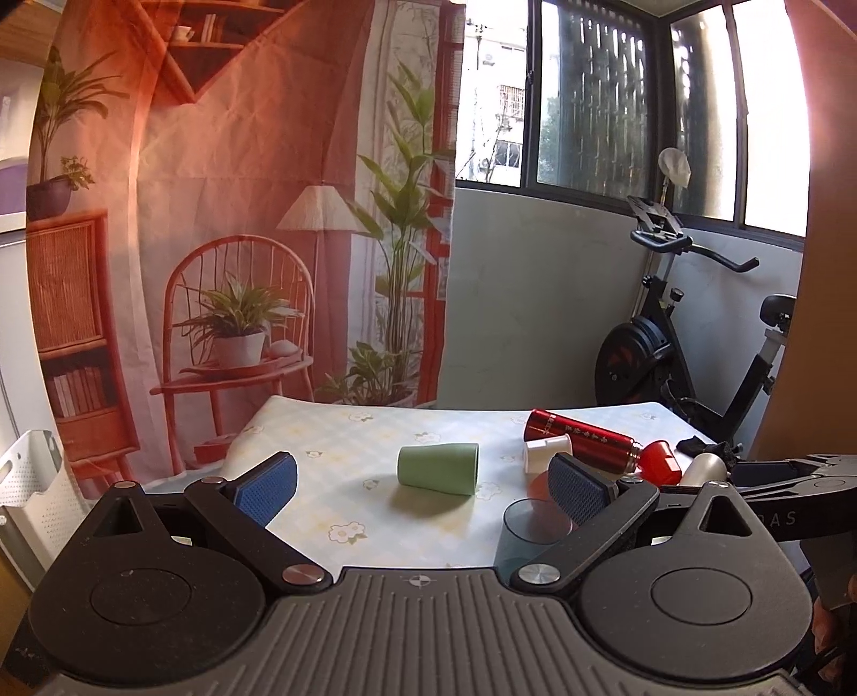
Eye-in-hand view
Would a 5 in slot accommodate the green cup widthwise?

yep

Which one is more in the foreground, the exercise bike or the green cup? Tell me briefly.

the green cup

